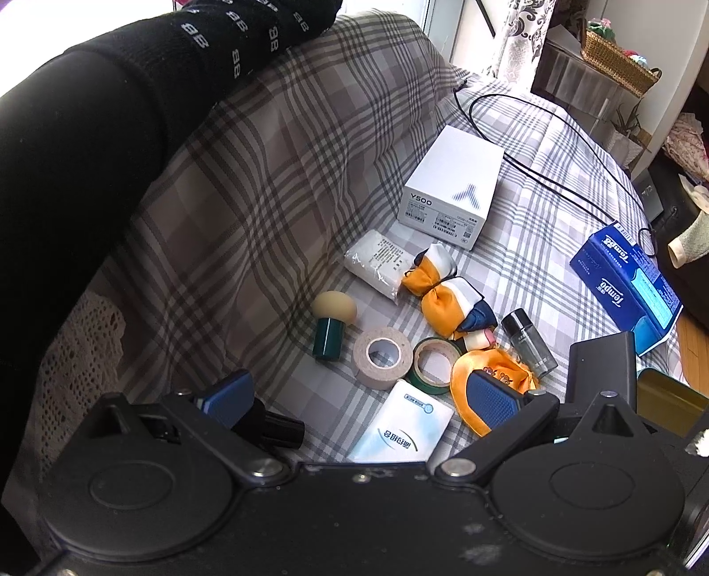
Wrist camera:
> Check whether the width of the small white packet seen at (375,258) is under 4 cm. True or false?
False.
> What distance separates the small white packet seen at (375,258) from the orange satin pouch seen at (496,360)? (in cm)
About 13.8 cm.
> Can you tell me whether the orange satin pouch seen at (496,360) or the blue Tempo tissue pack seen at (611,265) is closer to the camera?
The orange satin pouch sits closer.
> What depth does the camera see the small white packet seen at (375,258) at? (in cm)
About 30.1 cm.
